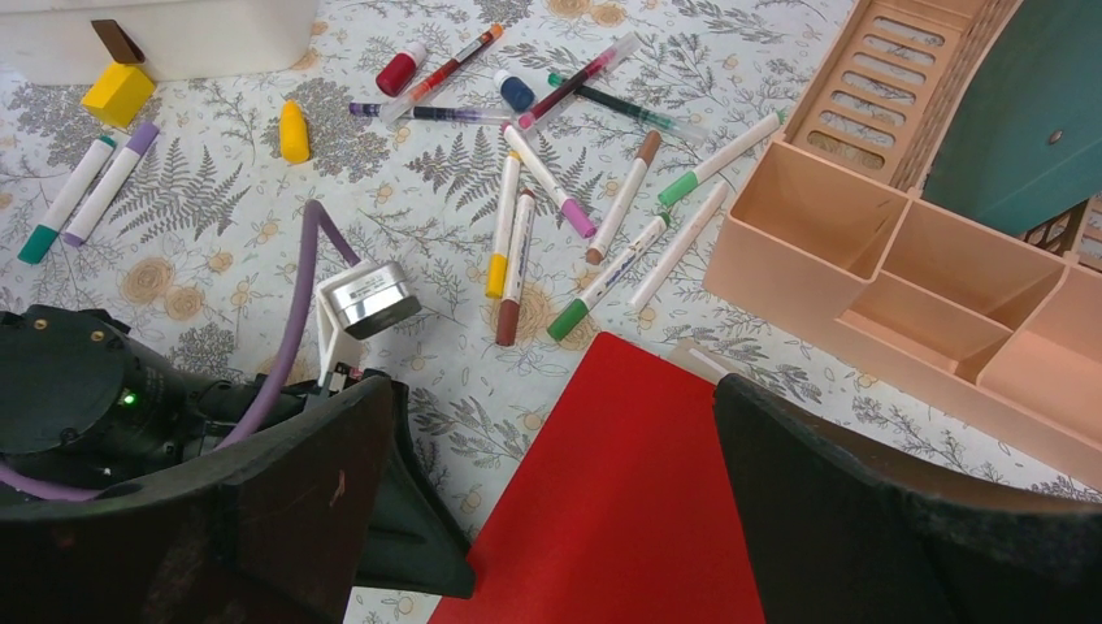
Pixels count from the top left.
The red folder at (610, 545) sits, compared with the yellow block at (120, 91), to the right in the photo.
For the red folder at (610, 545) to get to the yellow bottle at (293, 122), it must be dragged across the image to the left.
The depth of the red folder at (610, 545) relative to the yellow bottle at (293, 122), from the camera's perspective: closer.
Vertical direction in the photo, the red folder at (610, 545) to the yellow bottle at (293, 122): up.
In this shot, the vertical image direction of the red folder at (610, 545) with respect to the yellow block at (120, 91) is down.
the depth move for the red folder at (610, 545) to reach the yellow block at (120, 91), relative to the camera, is farther
